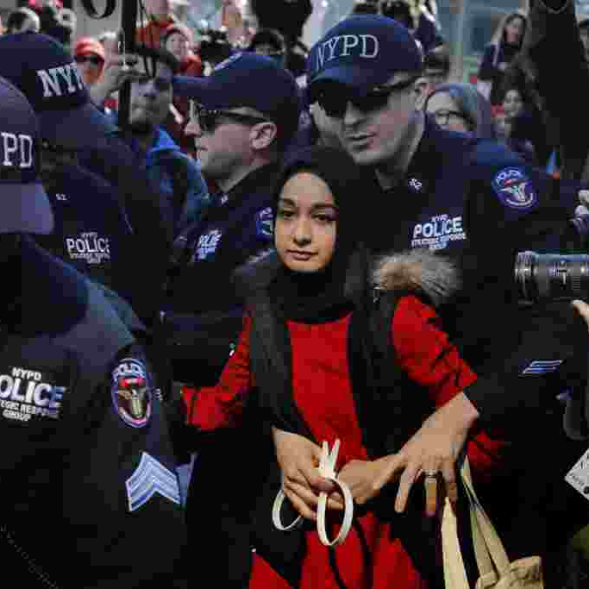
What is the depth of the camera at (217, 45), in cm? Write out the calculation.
Edges: (212, 29), (212, 66)
True size ≈ 30.2 cm
Size in pixels = 66 - 29 = 37 px
Focal length ≈ 1180 px
Depth = focal length · true size / size in pixels = 1180 · 30.2 / 37 = 963.1 cm
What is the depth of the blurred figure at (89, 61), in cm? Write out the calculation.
Edges: (81, 38), (95, 82)
True size ≈ 37.5 cm
Size in pixels = √((95 - 81)² + (82 - 38)²) = 46 px
Depth = focal length · true size / size in pixels = 1180 · 37.5 / 46 = 962.0 cm
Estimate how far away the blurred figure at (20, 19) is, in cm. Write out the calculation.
Edges: (5, 22), (40, 22)
True size ≈ 29.3 cm
Size in pixels = 40 - 5 = 35 px
Depth = focal length · true size / size in pixels = 1180 · 29.3 / 35 = 987.8 cm
